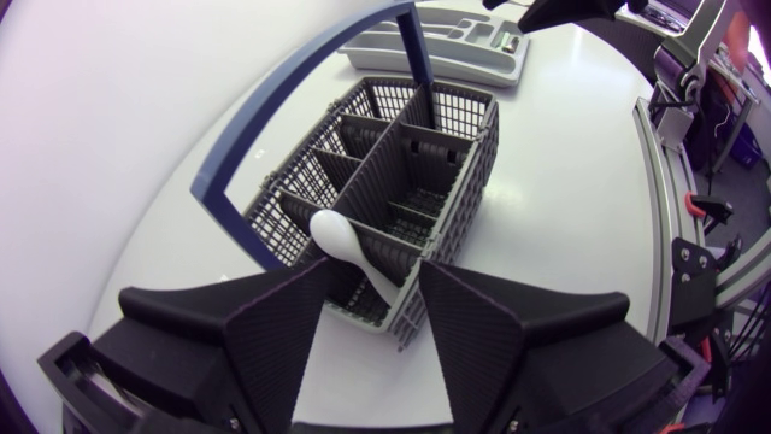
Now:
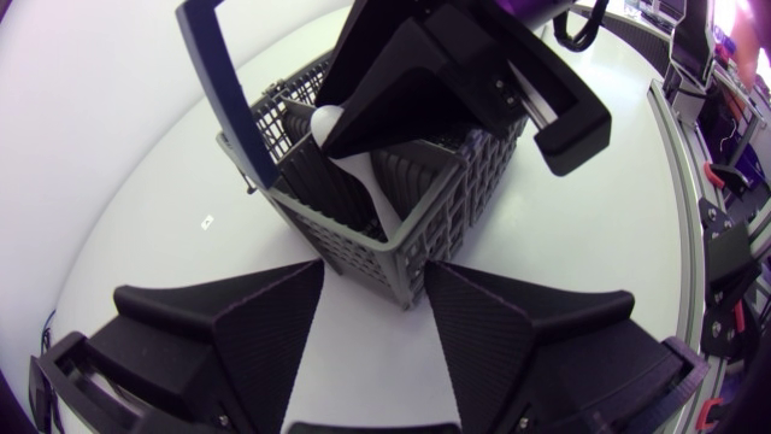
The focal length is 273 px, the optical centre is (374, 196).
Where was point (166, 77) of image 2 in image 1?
[161, 126]
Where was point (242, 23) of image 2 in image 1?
[228, 61]
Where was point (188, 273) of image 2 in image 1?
hidden
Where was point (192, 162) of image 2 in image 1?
[198, 216]
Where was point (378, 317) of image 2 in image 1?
[373, 363]
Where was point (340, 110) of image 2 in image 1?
[324, 233]
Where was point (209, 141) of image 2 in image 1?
hidden
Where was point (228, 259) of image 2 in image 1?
hidden
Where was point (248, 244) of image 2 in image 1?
hidden
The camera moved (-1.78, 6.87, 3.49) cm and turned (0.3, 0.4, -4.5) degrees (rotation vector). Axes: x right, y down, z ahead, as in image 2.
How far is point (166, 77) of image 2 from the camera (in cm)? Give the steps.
In image 1: (161, 126)
Lens distortion: too large to triangulate
Depth by eye ≈ 44.1 cm
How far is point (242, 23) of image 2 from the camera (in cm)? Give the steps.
In image 1: (228, 61)
Lens distortion: too large to triangulate
Depth by eye ≈ 54.8 cm
